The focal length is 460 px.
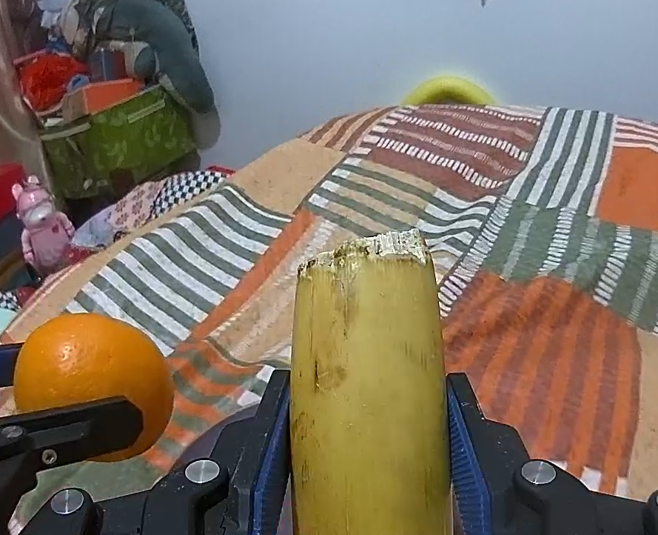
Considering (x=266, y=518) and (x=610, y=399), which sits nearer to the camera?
(x=266, y=518)

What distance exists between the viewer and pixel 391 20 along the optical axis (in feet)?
3.878

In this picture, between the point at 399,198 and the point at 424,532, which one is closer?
the point at 424,532

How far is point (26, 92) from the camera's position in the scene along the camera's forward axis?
4.400 feet

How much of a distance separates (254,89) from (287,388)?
61.35 inches

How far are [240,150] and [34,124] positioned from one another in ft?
2.737

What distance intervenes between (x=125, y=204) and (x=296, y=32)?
0.756 m

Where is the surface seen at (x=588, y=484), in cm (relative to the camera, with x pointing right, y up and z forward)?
(14.7, -12.5, 21.1)

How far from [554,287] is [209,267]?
1.063 feet

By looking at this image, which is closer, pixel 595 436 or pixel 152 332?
pixel 595 436

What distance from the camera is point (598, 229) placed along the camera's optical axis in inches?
15.60

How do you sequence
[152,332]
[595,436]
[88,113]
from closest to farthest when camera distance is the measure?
[595,436]
[152,332]
[88,113]

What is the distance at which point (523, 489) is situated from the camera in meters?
0.068

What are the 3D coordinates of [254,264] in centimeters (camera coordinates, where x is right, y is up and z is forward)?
(-7.4, 0.3, 45.6)

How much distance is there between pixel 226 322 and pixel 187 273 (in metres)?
0.089

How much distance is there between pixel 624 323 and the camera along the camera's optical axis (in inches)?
13.26

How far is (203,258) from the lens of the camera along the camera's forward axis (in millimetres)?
457

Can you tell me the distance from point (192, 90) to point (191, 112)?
0.591 ft

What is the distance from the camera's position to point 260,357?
0.353 meters

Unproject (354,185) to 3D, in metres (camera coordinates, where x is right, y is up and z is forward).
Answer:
(0.029, 0.092, 0.510)

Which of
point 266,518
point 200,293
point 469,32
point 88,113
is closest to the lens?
point 266,518

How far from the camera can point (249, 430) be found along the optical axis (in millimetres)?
91

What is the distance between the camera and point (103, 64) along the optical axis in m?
1.312
